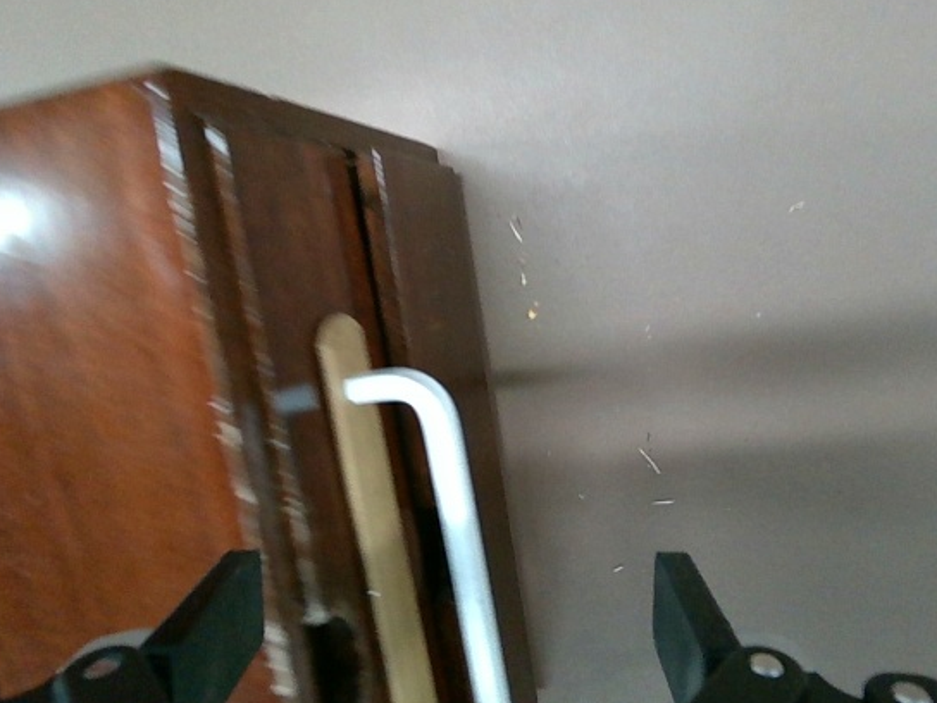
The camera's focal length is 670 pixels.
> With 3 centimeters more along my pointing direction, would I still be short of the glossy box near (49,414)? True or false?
False
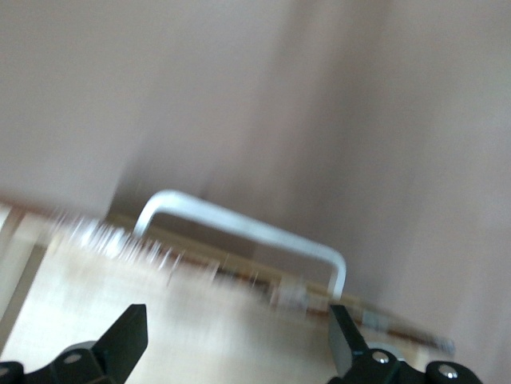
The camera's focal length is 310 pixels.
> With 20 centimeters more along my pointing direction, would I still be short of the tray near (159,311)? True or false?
False
